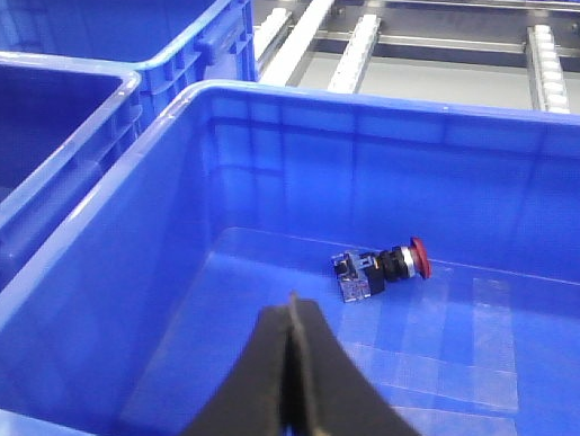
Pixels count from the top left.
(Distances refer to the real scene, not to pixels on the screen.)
* **point-to-point distance the spot at pixel column 531, row 184–the spot at pixel column 104, row 151:** 33.9 centimeters
* **the spot at pixel column 83, row 143 camera range:** 40.3 centimeters
* **nearer the camera, the spot at pixel column 45, row 10 or the spot at pixel column 444, row 7:** the spot at pixel column 45, row 10
* **spatial distance the spot at pixel column 83, row 143 to the spot at pixel column 258, row 95:** 14.5 centimeters
